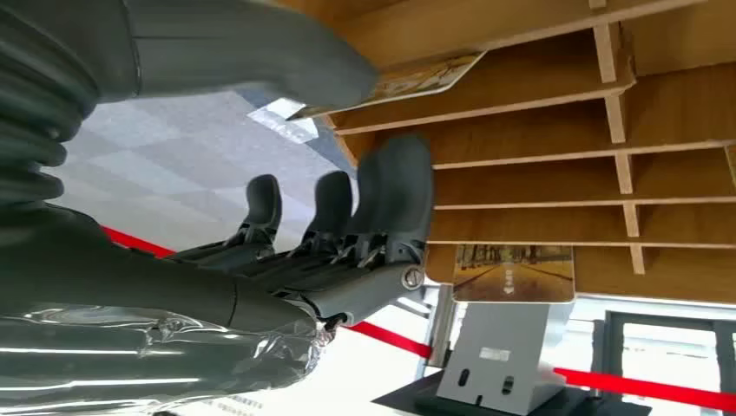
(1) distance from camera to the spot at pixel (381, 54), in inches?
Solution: 6.4 in
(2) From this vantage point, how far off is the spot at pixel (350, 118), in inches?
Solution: 7.1 in
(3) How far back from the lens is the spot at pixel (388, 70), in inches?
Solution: 6.2 in
